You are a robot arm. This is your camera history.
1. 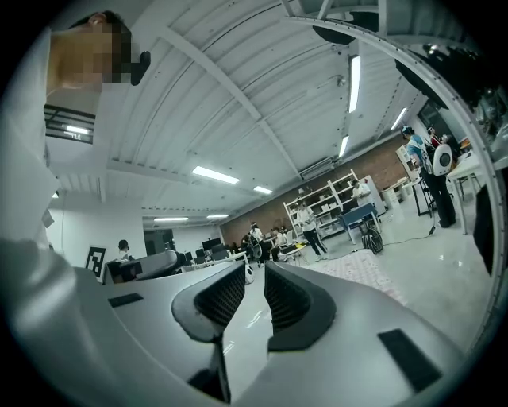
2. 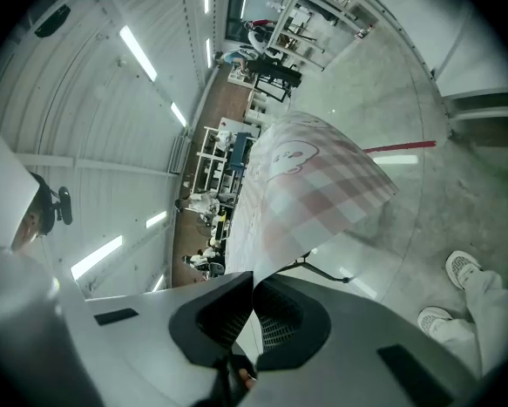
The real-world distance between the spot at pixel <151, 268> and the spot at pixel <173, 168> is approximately 270 centimeters.
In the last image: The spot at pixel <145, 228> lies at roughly 246 centimeters from the camera.
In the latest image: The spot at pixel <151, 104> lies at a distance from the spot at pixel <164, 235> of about 316 centimeters.
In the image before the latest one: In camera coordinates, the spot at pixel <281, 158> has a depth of 323 centimeters.
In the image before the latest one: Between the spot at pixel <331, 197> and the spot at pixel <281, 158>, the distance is 245 centimeters.
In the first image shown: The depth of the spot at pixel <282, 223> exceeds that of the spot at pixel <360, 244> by 244 centimeters.
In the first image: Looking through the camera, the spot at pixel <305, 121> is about 221 centimeters away.
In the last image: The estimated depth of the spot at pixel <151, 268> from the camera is 267 centimeters.
